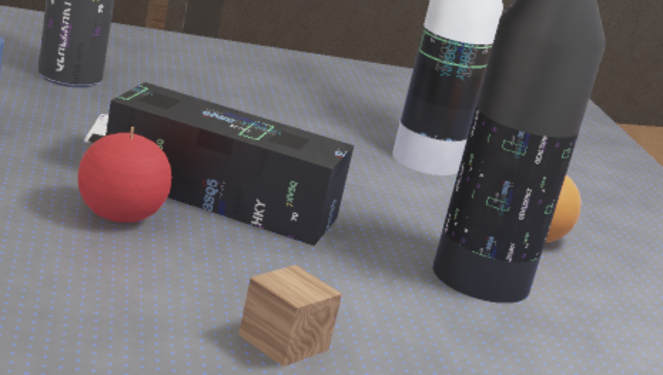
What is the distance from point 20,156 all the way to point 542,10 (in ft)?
1.628

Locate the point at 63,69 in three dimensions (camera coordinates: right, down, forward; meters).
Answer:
(-0.296, -0.131, 1.270)

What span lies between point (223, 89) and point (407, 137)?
251 millimetres

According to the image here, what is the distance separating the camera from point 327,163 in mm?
1018

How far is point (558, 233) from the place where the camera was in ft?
3.697

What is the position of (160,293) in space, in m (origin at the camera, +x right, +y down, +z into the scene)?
(-0.133, 0.082, 0.900)

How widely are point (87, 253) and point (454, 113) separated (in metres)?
0.469

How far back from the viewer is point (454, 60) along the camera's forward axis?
1.221 meters

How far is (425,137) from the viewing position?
1255 millimetres

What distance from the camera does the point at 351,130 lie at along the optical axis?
134.7 cm

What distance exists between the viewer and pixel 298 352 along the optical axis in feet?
2.783

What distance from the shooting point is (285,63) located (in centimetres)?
154.0

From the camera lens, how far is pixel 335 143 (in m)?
1.069

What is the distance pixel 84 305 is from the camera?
858 millimetres

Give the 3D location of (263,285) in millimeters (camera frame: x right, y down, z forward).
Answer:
(-50, 71, 843)

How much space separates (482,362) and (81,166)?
0.367 m
